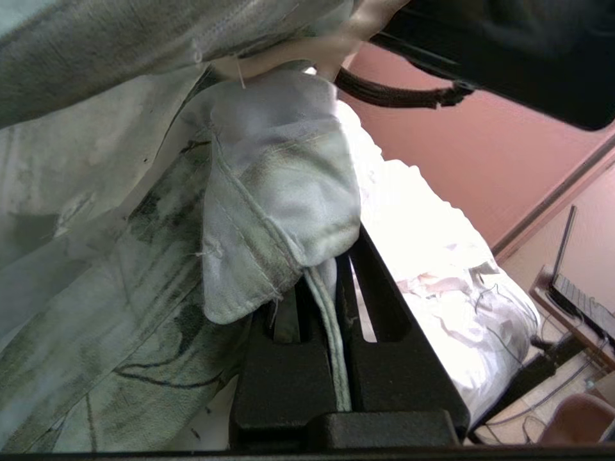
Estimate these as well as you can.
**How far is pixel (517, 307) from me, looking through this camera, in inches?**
50.9 in

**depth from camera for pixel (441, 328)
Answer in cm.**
97.2 cm

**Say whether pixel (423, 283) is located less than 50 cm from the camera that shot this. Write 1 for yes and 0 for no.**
0

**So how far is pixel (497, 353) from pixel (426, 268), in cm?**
26.6 cm

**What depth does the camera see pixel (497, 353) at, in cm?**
102.9 cm

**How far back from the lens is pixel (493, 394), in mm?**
1001 mm

